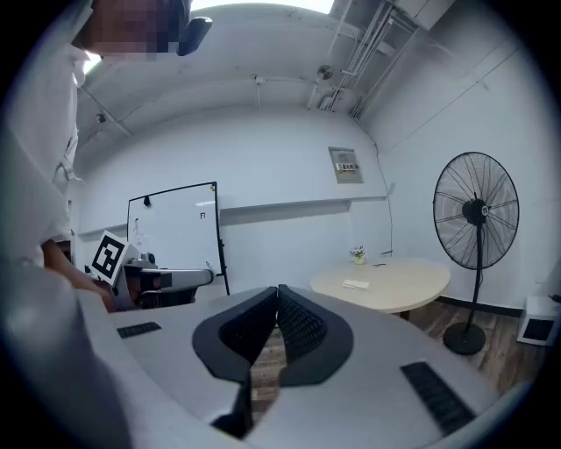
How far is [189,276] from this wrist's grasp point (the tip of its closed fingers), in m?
0.164

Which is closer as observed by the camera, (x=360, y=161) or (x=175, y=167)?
(x=175, y=167)

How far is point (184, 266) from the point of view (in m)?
1.099

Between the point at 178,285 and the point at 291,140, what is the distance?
189.8 centimetres

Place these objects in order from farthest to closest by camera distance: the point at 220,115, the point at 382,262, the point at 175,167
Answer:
the point at 220,115
the point at 175,167
the point at 382,262

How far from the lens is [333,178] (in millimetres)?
1597

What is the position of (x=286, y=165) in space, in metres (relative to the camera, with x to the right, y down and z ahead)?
(0.062, -0.702, 1.539)

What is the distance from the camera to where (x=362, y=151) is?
5.760 feet

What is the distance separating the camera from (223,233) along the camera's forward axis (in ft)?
4.834

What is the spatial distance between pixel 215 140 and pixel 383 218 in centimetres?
261.3

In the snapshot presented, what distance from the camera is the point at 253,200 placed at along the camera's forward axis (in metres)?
1.424

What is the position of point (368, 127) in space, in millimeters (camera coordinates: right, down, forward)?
(1540, -1679, 1785)

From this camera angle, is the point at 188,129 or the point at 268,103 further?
the point at 268,103

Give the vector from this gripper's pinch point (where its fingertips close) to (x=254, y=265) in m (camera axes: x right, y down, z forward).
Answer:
(-0.298, 0.437, 1.369)

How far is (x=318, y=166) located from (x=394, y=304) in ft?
5.274

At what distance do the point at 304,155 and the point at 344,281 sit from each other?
149.9 centimetres

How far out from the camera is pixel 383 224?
1.679 meters

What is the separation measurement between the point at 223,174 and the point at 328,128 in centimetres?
169.6

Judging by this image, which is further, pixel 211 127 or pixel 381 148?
pixel 381 148

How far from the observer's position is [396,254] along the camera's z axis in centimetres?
162.7

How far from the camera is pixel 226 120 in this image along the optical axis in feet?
5.080

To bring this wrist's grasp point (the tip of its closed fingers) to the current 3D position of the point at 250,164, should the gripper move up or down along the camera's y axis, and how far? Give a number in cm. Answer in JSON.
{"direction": "up", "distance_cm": 75.0}

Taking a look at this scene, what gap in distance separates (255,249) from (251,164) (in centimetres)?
100.7

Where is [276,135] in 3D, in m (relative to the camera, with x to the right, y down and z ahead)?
(-0.061, -1.175, 1.594)

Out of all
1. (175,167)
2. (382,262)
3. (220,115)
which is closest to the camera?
(382,262)

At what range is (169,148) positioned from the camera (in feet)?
4.548

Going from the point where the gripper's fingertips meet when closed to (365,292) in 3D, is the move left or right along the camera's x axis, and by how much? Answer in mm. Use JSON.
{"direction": "right", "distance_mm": 451}
